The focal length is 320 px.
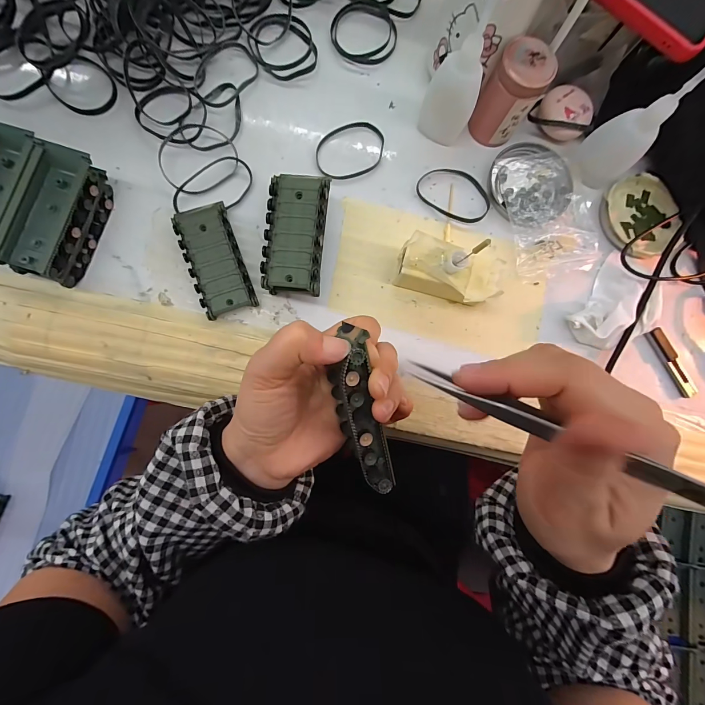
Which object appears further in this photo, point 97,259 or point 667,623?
point 667,623

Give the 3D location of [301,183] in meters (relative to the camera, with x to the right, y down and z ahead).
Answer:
(-0.040, -0.131, 0.251)

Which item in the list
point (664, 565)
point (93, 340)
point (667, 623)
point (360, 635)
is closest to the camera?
point (664, 565)

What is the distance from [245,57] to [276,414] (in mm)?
341

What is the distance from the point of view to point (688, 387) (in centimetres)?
29.6

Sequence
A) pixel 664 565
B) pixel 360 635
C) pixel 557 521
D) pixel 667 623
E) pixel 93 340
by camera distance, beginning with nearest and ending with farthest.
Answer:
1. pixel 557 521
2. pixel 664 565
3. pixel 93 340
4. pixel 360 635
5. pixel 667 623

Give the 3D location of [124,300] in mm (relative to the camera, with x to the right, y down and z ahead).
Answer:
(-192, -44, 273)

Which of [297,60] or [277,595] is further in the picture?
[277,595]

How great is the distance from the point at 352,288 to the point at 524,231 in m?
0.164

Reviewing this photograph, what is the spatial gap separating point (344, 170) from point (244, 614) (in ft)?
1.564

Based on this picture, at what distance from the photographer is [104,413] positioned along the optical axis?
1.792 ft

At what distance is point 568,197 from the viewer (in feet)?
0.999

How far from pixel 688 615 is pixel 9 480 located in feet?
3.308

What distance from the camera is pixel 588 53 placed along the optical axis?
293 millimetres

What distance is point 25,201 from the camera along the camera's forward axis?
0.249m

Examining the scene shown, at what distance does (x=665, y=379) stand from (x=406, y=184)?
0.992ft

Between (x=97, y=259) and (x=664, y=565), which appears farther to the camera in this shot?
(x=97, y=259)

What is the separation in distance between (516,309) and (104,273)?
0.362m

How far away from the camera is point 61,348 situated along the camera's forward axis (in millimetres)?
259

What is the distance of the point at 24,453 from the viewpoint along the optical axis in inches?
20.05

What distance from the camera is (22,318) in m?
0.260

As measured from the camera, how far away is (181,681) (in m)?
0.311

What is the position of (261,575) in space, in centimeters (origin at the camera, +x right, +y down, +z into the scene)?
(-10.7, 26.3, 38.2)
